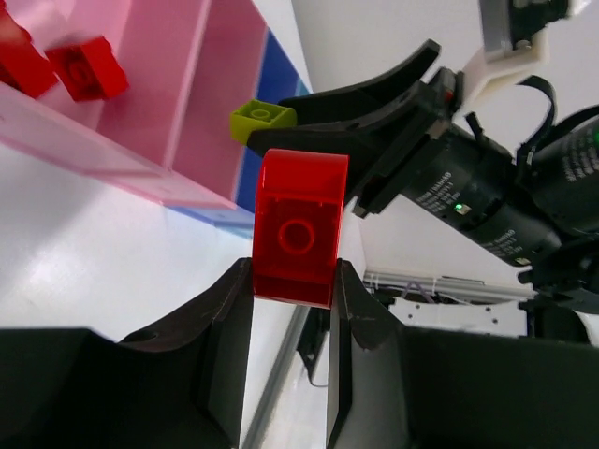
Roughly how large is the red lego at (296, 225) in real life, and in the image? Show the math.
Physical size ≈ 5.8 cm
Edges: (288, 301), (305, 151)
Size in pixels = √((305 − 288)² + (301 − 151)²) = 151 px
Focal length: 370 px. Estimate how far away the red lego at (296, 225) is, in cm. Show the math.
Distance from the camera = focal length × physical size ÷ size in pixels = 370 × 5.8 ÷ 151 = 14.2 cm
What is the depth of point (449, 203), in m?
0.232
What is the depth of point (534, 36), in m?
0.172
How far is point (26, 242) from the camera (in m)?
0.213
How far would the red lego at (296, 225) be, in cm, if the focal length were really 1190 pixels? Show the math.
Distance from the camera = focal length × physical size ÷ size in pixels = 1190 × 5.8 ÷ 151 = 45.7 cm
